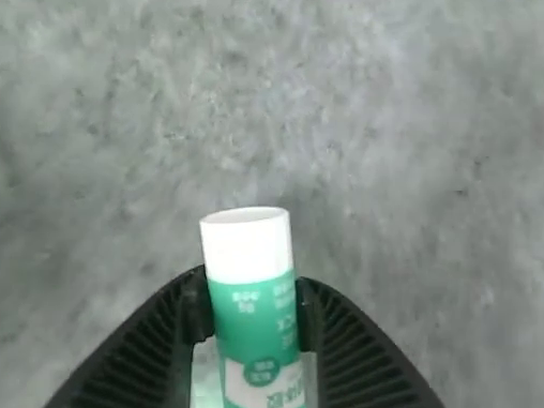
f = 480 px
sensor-to-green glue stick at [259, 347] distance (millimetres): 116
Euclidean point [201, 201]–the green glue stick at [259, 347] (millimetres): 46
point [201, 201] distance from viewpoint (millimetres): 140
camera range to point [90, 348] (millimetres): 139
point [398, 177] distance from lens (millimetres): 149
camera proximity point [141, 346] vs point [508, 80]: point [141, 346]
